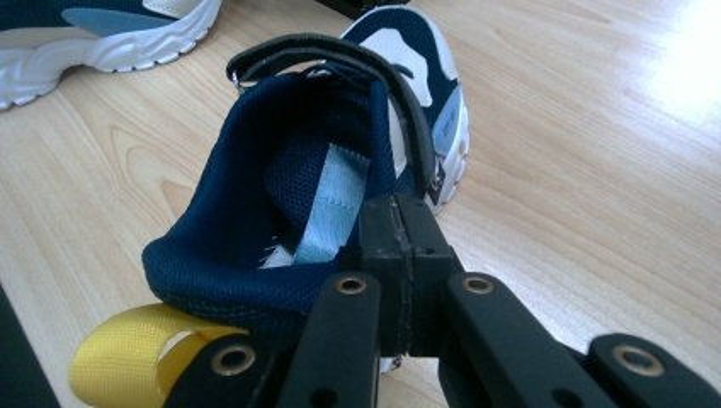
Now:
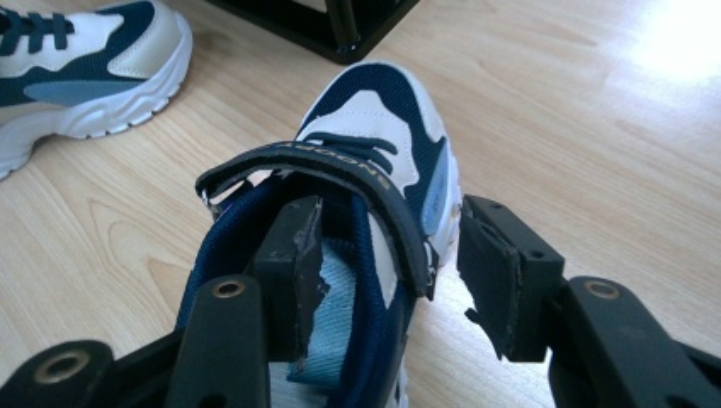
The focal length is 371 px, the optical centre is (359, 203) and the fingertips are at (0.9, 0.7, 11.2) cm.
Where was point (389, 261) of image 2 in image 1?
[401, 143]
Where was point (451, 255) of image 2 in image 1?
[456, 195]
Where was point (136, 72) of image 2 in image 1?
[169, 10]
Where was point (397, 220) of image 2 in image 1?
[411, 104]
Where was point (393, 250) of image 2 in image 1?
[405, 134]
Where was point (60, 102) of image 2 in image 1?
[93, 31]
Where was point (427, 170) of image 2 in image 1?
[440, 100]
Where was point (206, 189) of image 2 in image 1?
[236, 71]
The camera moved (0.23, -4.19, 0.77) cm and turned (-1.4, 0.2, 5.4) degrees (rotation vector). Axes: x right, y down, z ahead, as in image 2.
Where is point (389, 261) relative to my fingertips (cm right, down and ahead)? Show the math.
In image 1: (401, 143)
Lens distortion: small
With the camera's turn undone = (401, 143) rotated by (1.4, -0.2, -5.4) degrees = (394, 130)
Shift in y = 130 − 261 = -131 px
Pixels from centre = 130 − 203 = -73 px
Depth = (focal length × move down − pixels from centre × move ahead) / shift = (371 × (-4.19) − (-73) × 0.77) / (-131) = (-1554.49 − (-56.21)) / (-131) = -1498.28 / (-131) = 11.4 cm
Right of the camera = (x − centre x) × depth / focal length = (389 − 359) × 11.4 / 371 = 0.9 cm
Down from the camera = (y − centre y) × depth / focal length = (261 − 203) × 11.4 / 371 = 1.8 cm
From the fingertips = (right, down, depth) − fingertips = (0.9, 1.8, 11.4) − (0.9, 0.7, 11.2) = (0.0, 1.1, 0.2) cm
Between the fingers? maybe
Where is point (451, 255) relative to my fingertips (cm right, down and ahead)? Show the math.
In image 1: (456, 195)
Lens distortion: small
With the camera's turn undone = (456, 195) rotated by (1.4, -0.2, -5.4) degrees = (453, 177)
Shift in y = 177 − 255 = -78 px
Pixels from centre = 177 − 203 = -26 px
Depth = (focal length × move down − pixels from centre × move ahead) / shift = (371 × (-4.19) − (-26) × 0.77) / (-78) = (-1554.49 − (-20.02)) / (-78) = -1534.47 / (-78) = 19.7 cm
Right of the camera = (x − centre x) × depth / focal length = (451 − 359) × 19.7 / 371 = 4.9 cm
Down from the camera = (y − centre y) × depth / focal length = (255 − 203) × 19.7 / 371 = 2.8 cm
From the fingertips = (right, down, depth) − fingertips = (4.9, 2.8, 19.7) − (0.9, 0.7, 11.2) = (4.0, 2.1, 8.5) cm
Between the fingers? no
